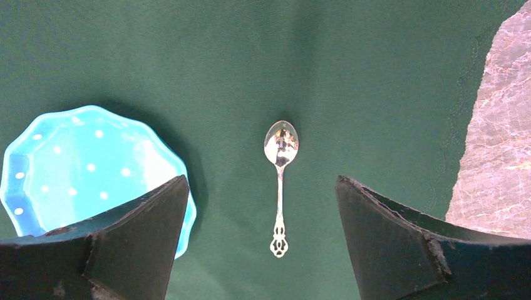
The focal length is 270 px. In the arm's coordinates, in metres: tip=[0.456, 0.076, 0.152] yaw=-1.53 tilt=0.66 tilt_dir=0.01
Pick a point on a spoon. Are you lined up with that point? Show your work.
Spoon: at (281, 143)
Where the gripper would land if lowered straight down: (260, 138)
Offset right in the image ≈ 0.020 m
Offset up in the image ≈ -0.001 m
Image right, in the arm's axes = (cos(yaw), sin(yaw)) = (cos(-1.53), sin(-1.53)) = (0.041, -0.999)
Image up, in the arm's axes = (-sin(yaw), cos(yaw)) = (0.999, 0.041)
Move = offset right × image right + offset up × image up = 0.020 × (0.041, -0.999) + (-0.001) × (0.999, 0.041) = (0.000, -0.020) m
Goal = tip + move = (0.456, 0.076) + (0.000, -0.020) = (0.456, 0.056) m
Length of the move = √(0.000² + (-0.020)²) = 0.02000 m
Lined up (within 0.02 m)? 0.02000 ≥ 0.02, so no
